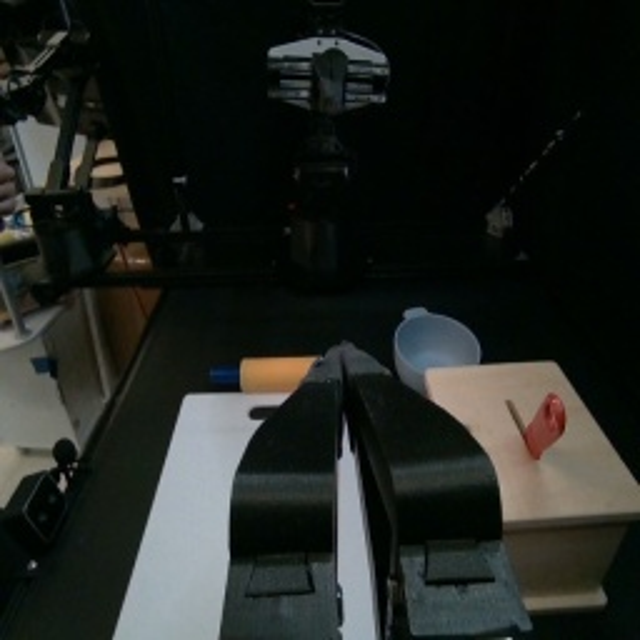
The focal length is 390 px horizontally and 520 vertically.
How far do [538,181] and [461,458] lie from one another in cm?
77.9

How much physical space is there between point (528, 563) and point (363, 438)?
307 mm

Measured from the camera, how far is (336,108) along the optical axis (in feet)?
1.742

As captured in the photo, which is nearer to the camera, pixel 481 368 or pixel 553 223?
pixel 481 368

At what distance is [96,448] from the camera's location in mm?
479

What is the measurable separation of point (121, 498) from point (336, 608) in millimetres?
445

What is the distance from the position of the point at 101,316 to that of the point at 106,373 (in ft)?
0.532

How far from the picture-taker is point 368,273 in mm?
756

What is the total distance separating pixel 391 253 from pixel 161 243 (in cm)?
47.5

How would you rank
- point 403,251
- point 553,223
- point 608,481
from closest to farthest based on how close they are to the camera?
point 608,481 → point 553,223 → point 403,251

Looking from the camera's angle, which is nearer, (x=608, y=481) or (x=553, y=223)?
(x=608, y=481)

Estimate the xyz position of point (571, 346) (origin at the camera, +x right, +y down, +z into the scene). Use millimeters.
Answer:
(394, 30, 615)

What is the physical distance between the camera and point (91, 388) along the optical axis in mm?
1337

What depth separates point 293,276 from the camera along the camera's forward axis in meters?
0.720

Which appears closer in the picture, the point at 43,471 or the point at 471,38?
the point at 43,471

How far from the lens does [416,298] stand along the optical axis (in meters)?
0.711

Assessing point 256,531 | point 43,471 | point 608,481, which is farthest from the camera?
point 43,471

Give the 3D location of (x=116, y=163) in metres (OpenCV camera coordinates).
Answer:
(-0.424, -0.242, 0.797)

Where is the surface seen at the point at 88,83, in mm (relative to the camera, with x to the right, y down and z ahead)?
(-428, -325, 708)

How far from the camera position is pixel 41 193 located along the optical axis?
63.2 centimetres

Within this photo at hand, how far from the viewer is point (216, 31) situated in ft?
2.242

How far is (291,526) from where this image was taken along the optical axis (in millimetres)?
70

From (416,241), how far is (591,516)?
589 mm
